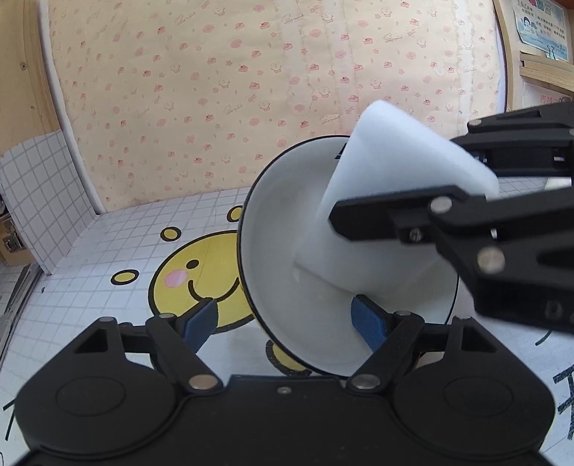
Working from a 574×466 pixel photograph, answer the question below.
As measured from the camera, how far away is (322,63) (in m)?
0.25

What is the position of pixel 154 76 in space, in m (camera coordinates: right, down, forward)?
(-0.147, -0.176, 0.247)

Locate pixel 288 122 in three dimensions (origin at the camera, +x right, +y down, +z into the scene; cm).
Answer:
(0.1, -12.5, 29.5)

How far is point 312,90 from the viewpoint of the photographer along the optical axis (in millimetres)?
270

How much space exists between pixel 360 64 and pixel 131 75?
0.26 m

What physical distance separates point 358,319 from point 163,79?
0.30 m

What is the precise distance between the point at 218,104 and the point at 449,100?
0.912 ft

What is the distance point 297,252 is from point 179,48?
0.849 feet

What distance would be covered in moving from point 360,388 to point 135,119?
0.34 meters

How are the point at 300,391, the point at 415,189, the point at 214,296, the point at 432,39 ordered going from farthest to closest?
the point at 432,39
the point at 214,296
the point at 415,189
the point at 300,391

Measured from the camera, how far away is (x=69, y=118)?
0.848 ft

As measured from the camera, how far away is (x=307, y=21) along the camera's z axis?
0.22m

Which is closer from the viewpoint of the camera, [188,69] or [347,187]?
[347,187]

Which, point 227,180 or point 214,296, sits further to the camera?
point 227,180

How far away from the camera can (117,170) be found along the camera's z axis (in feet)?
1.04

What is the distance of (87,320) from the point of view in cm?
17.9

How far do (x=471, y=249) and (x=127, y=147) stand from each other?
0.36 meters

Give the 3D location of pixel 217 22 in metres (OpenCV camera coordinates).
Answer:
(-0.071, -0.217, 0.217)

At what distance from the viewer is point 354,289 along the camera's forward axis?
5.28 inches

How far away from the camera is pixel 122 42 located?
21.2 centimetres

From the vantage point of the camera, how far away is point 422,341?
0.08 meters

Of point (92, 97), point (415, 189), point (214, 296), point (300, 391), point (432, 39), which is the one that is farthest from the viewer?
point (92, 97)
